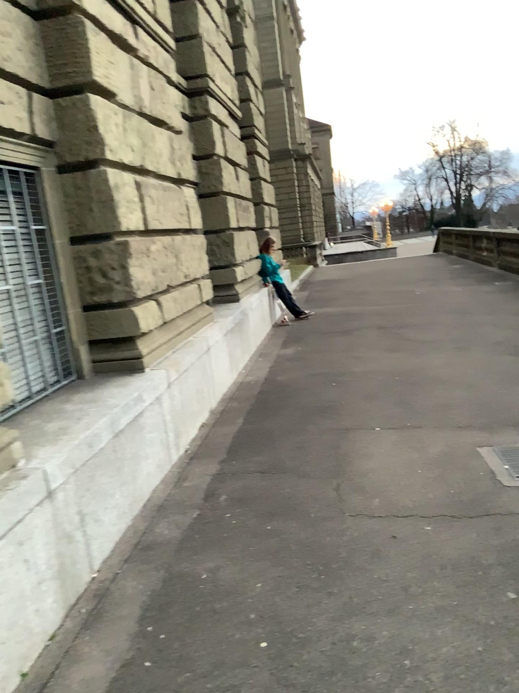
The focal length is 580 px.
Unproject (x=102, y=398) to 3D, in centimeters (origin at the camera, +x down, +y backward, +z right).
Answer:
(34, -374, -102)

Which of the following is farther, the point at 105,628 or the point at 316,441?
the point at 316,441

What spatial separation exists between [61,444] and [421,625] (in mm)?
1870

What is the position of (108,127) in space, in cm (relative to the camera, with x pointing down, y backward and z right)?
(-161, -422, -112)

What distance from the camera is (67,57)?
154 inches

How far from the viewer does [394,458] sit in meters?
4.11

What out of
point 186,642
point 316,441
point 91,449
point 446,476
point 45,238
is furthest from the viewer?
point 316,441

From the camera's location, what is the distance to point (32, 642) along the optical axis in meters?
2.47

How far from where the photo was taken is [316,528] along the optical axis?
3.28m

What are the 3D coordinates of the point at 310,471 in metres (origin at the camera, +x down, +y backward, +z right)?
(0.87, -4.01, 0.36)

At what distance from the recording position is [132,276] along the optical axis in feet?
14.5

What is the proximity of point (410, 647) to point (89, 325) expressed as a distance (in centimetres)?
303

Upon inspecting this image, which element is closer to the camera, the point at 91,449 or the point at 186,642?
the point at 186,642

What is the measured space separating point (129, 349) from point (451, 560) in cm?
271

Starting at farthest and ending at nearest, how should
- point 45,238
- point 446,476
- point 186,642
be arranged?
point 45,238, point 446,476, point 186,642

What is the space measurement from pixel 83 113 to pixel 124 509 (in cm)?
269

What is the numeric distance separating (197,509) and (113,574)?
0.75m

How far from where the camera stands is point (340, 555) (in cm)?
299

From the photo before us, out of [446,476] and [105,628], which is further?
[446,476]

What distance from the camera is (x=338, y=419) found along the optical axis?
16.2ft

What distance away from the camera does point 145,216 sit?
15.8 feet

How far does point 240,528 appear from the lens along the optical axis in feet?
11.0

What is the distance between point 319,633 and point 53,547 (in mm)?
1261
